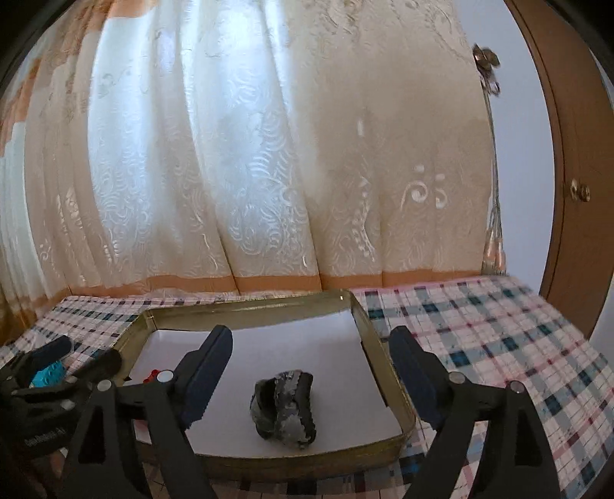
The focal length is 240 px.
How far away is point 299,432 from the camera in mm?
138

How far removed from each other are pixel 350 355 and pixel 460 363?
12.7cm

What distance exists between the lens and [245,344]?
270 millimetres

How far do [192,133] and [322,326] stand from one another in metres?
0.344

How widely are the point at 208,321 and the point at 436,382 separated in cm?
28.8

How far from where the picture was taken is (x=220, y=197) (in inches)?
13.31

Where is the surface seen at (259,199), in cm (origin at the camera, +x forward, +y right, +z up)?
(32.9, -7.2, 9.5)

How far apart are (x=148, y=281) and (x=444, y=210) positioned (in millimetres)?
584

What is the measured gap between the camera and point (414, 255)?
1.167ft

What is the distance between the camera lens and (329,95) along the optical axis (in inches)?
10.49

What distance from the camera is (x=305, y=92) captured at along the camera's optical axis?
267mm

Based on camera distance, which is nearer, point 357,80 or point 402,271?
point 357,80

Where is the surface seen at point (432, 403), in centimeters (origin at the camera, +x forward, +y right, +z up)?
(6.3, 4.2, -4.8)

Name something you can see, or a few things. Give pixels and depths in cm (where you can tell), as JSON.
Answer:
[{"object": "checked tablecloth", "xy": [499, 338], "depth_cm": 21.9}, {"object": "brown door", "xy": [576, 173]}]

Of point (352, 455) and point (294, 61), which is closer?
point (352, 455)

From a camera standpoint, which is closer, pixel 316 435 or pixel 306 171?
pixel 316 435

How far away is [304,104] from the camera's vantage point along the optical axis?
27.6 centimetres

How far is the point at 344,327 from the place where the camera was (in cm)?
27.5
